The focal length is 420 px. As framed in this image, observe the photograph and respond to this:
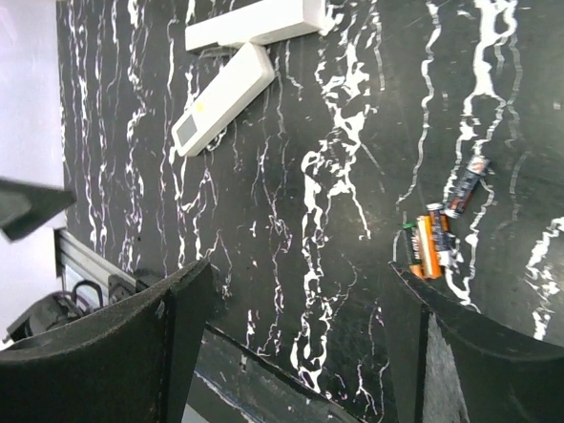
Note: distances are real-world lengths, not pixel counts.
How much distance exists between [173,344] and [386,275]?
0.23m

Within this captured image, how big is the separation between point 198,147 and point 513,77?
1.013ft

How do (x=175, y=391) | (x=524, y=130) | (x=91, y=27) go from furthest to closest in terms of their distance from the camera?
(x=91, y=27) > (x=524, y=130) > (x=175, y=391)

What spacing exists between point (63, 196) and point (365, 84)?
30.9 cm

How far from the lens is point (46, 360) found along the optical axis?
62 mm

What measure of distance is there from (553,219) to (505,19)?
0.395ft

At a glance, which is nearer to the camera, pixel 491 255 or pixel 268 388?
pixel 491 255

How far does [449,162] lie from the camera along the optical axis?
26.7cm

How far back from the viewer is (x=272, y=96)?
1.233ft

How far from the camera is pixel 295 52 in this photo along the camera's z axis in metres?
0.35

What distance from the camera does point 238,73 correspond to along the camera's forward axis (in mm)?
376

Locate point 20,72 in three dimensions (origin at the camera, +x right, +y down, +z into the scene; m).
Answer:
(-0.420, -0.225, 0.703)

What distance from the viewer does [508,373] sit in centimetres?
5.1

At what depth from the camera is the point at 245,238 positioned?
0.42 metres

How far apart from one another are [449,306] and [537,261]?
7.04 inches

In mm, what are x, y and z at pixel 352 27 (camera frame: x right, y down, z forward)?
(54, -138, 309)

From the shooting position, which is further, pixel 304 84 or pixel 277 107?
pixel 277 107

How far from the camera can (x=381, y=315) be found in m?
0.32

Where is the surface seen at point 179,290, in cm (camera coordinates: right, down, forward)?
(-2.8, 2.2, 11.8)

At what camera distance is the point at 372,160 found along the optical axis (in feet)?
1.01

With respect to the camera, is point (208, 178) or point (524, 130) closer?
point (524, 130)

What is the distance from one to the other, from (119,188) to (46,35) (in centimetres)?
31.8

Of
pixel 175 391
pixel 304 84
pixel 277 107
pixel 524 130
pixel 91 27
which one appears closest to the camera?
pixel 175 391
